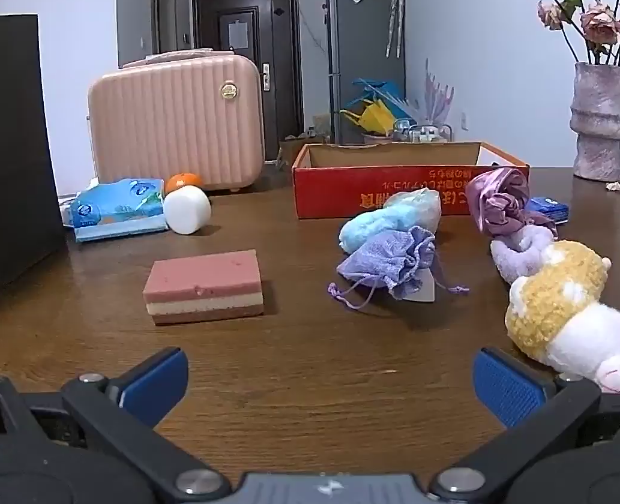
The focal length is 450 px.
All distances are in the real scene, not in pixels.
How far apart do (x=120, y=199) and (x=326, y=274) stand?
319 millimetres

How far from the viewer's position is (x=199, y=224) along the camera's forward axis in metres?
0.570

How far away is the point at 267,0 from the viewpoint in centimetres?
438.2

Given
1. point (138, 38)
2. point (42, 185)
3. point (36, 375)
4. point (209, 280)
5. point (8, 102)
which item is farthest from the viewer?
point (138, 38)

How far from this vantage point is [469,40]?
1.873 m

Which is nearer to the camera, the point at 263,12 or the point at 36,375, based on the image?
the point at 36,375

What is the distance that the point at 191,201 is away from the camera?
21.92 inches

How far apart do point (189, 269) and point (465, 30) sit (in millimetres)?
2031

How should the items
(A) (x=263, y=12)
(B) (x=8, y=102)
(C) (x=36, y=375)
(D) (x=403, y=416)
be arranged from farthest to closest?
1. (A) (x=263, y=12)
2. (B) (x=8, y=102)
3. (C) (x=36, y=375)
4. (D) (x=403, y=416)

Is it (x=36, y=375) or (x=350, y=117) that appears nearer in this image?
(x=36, y=375)

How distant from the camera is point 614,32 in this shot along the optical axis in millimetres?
543

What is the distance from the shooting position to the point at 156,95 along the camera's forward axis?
0.689 metres

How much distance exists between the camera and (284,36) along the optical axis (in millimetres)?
4557

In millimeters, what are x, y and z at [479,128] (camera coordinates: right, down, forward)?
(773, -568, 1903)

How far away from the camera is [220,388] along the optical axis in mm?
285

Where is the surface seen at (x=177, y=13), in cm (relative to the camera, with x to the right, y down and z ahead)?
(-135.1, -237.2, 391.3)

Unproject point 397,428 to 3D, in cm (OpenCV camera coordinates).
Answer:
(4.9, 10.1, 24.1)

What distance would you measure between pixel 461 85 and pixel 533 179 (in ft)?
4.850

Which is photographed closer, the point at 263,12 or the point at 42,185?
the point at 42,185

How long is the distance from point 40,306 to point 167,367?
0.363 meters

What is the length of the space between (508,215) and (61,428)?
0.410 meters

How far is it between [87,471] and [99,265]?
49.1 centimetres

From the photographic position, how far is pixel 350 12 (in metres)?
2.925
